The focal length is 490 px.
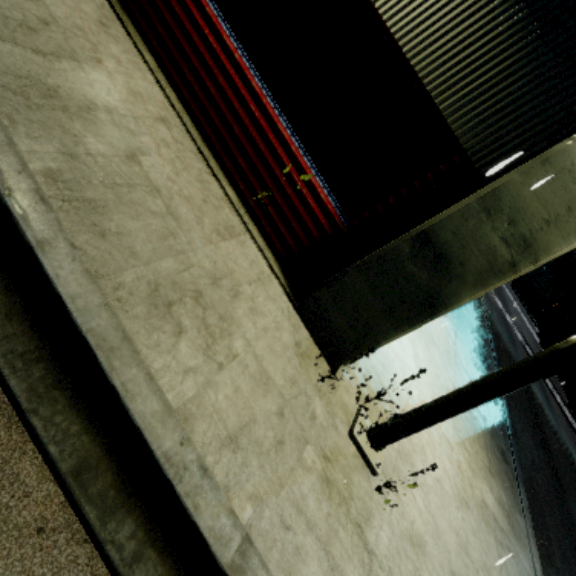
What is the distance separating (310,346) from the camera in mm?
5521

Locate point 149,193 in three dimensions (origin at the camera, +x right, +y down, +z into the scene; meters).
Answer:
(-1.23, -0.85, 4.35)

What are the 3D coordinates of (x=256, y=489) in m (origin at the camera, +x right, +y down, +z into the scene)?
(-0.22, 1.43, 3.66)

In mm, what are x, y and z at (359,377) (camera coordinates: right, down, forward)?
(902, 1104, 6252)

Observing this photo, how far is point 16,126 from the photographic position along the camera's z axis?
3.40 metres

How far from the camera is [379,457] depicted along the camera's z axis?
5.41 metres

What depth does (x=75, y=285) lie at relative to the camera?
3.13m

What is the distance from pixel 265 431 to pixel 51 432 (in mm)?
1733

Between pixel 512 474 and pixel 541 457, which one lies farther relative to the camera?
pixel 541 457

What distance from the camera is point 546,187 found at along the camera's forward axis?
482 cm

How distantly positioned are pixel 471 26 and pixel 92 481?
526 cm

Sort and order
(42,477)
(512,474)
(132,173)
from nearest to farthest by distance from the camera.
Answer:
(42,477) → (132,173) → (512,474)

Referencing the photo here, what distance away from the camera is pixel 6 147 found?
3.20 metres

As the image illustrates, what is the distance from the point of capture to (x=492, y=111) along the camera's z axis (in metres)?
5.00

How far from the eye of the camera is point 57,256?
312 cm

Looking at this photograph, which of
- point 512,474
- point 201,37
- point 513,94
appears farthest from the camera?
point 512,474

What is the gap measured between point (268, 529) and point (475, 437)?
7169 millimetres

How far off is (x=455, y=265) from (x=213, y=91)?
3.60 meters

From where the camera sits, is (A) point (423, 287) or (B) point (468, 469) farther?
(B) point (468, 469)

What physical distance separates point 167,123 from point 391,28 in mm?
2676

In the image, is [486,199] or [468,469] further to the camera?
[468,469]

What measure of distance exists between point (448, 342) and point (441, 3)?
860 centimetres

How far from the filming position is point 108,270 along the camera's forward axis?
347 centimetres
